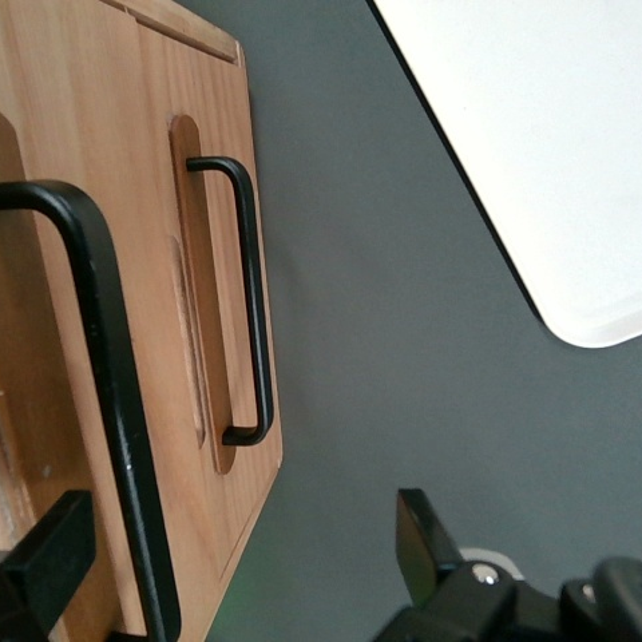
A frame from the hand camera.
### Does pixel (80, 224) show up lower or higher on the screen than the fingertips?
In the photo, pixel (80, 224) appears higher than the fingertips.

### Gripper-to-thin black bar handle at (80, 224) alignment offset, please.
Approximately 1.5 in left and 3.2 in up.

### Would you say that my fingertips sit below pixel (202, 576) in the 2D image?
No.

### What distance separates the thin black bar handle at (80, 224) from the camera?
The thin black bar handle at (80, 224) sits about 5.1 in away.

